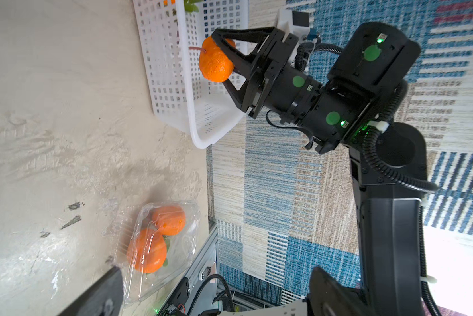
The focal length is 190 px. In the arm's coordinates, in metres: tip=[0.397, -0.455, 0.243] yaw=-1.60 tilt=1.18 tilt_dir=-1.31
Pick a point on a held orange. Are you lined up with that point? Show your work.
Held orange: at (215, 63)
Going straight down, the gripper lands at: (2, 203)
Gap right in the picture ≈ 0.199 m
Gap up in the picture ≈ 0.151 m
Picture right, in the arm's axes = (cos(yaw), sin(yaw)) = (cos(-1.60), sin(-1.60)) = (-0.029, -1.000)
Picture up, in the arm's axes = (-sin(yaw), cos(yaw)) = (1.000, -0.029)
Move = gap right · picture right + gap up · picture up = 0.199 · (-0.029, -1.000) + 0.151 · (1.000, -0.029) = (0.145, -0.203) m
New position = tip + move = (0.397, -0.455) + (0.145, -0.203) = (0.542, -0.658) m
Length of the move = √(0.145² + (-0.203)²) = 0.249 m
Lined up (within 0.02 m)? 0.249 ≥ 0.02, so no
